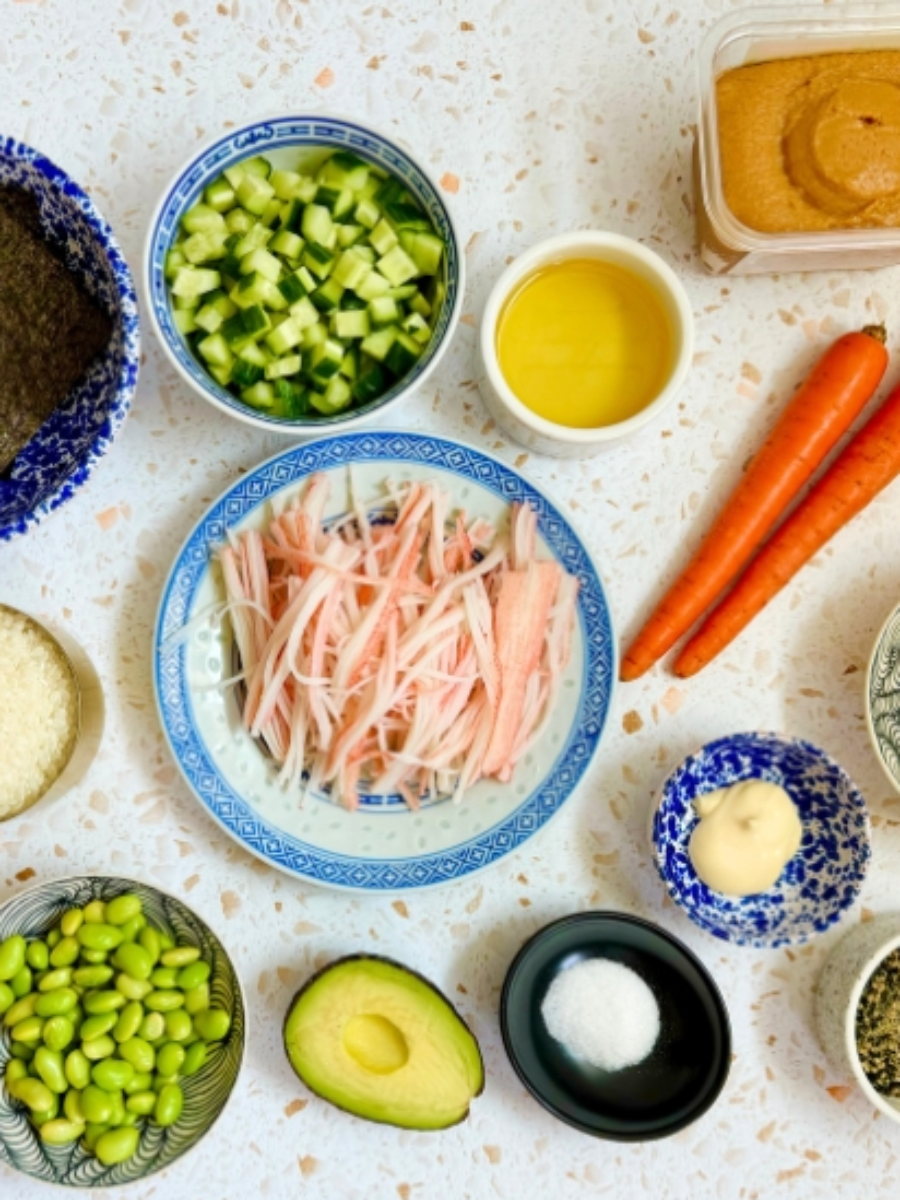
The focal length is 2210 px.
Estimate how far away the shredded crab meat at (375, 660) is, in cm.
100.2
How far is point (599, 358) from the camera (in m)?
0.986
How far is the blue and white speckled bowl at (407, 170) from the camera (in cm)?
98.2
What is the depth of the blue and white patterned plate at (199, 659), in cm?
101.0
